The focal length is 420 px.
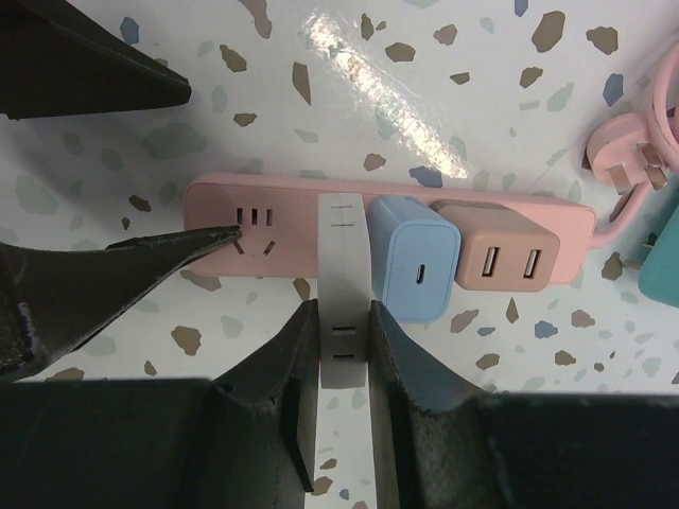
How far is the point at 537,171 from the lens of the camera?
8.92 inches

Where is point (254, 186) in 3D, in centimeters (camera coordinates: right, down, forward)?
(-4.0, -3.2, 17.8)

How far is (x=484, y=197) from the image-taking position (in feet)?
0.68

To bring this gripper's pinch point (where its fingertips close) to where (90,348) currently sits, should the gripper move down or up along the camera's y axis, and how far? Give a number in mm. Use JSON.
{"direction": "down", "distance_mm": 29}

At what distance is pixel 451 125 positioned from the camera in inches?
8.23

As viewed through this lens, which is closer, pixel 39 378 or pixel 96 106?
pixel 96 106

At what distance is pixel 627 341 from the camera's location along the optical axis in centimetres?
28.8

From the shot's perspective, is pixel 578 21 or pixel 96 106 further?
pixel 578 21

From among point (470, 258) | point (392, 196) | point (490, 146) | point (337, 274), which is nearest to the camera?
point (337, 274)

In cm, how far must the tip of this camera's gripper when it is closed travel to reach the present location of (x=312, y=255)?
5.1

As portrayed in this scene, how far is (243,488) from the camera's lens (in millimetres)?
33

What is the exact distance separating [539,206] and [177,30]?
182mm

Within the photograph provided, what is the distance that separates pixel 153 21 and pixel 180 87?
0.107 feet

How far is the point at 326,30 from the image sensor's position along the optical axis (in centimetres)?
18.3

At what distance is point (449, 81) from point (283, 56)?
7.9 centimetres

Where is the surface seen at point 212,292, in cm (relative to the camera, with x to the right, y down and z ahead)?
(-7.2, 1.7, 22.2)

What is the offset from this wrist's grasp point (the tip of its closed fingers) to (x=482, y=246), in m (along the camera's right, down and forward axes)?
(0.051, -0.023, 0.006)

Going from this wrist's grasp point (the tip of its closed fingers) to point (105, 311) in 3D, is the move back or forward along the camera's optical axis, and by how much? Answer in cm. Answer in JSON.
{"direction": "back", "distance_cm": 5.0}

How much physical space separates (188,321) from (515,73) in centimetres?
21.2

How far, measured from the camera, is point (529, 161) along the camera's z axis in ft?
0.73

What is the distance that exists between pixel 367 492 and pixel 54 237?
19.6cm

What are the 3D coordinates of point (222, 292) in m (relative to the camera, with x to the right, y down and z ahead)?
(-0.067, 0.017, 0.223)

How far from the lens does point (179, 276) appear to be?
215mm

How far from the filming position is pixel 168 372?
23.6 centimetres

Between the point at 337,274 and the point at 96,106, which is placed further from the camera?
the point at 96,106

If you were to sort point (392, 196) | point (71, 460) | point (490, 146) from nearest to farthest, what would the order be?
point (71, 460), point (392, 196), point (490, 146)

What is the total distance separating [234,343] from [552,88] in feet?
0.71
